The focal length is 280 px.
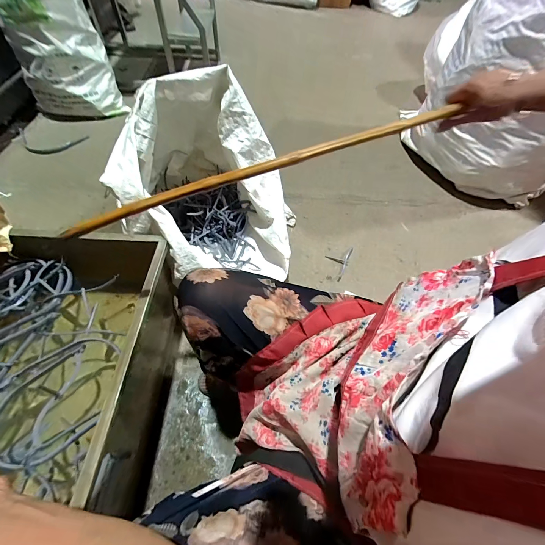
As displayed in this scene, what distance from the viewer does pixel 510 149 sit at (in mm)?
1055

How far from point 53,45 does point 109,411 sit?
1.638m

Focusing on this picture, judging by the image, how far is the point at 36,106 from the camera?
1.474 metres

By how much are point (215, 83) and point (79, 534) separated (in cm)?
81.7

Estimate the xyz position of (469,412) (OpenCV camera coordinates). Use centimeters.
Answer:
(10.8, 7.7, 15.3)

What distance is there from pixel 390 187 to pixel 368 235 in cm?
32.2

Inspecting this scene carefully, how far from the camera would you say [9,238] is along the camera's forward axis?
0.668 metres

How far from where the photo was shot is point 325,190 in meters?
1.258

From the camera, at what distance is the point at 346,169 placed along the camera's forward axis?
1.345m

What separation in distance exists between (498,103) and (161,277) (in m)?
0.754

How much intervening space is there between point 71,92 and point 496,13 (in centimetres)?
180.3

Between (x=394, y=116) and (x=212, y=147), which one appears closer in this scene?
(x=212, y=147)

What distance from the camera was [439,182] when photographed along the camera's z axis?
1275mm

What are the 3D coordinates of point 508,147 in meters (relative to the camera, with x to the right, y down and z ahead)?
(0.887, -0.469, 1.052)

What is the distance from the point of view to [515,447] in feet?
0.424

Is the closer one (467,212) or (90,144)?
(467,212)

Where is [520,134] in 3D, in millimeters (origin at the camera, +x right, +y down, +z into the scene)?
(886, -492, 999)

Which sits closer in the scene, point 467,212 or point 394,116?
point 467,212

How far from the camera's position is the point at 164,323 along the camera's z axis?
2.647 feet

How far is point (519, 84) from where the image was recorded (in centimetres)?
38.2

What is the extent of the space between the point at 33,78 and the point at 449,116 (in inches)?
72.32

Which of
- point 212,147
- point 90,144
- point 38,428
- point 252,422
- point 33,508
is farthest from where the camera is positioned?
point 90,144

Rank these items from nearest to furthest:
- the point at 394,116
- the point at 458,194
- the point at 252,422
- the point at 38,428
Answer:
the point at 252,422, the point at 38,428, the point at 458,194, the point at 394,116
